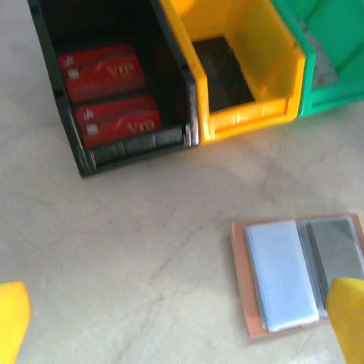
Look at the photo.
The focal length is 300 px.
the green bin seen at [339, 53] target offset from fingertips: right: 21.3 centimetres; up: 5.6 centimetres; forward: 35.0 centimetres
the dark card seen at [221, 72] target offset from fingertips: right: 5.7 centimetres; up: 3.4 centimetres; forward: 32.1 centimetres
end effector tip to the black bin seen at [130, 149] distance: 20.2 centimetres
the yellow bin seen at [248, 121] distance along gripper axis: 24.2 centimetres
